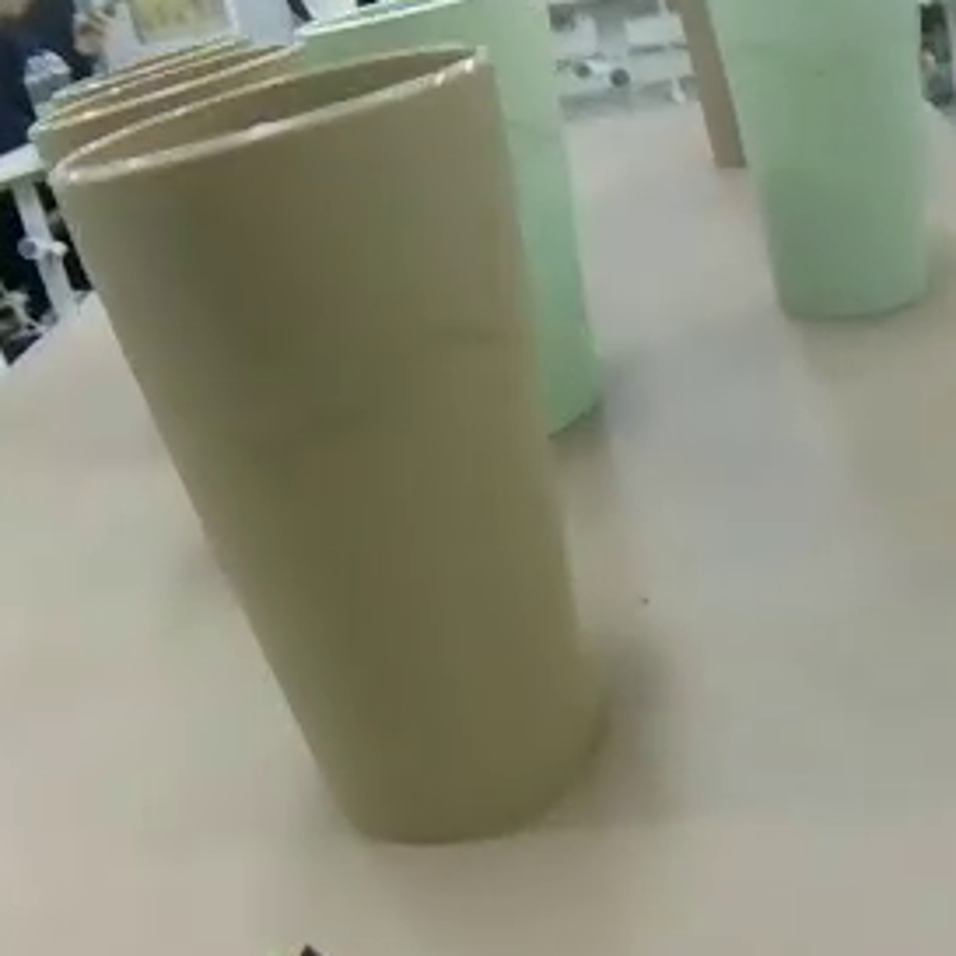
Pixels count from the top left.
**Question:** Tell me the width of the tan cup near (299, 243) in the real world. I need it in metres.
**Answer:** ~0.071 metres

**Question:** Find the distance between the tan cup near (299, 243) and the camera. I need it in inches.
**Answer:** ~7.8 inches

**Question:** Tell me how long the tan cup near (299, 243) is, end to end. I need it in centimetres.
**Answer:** ~17.3 centimetres

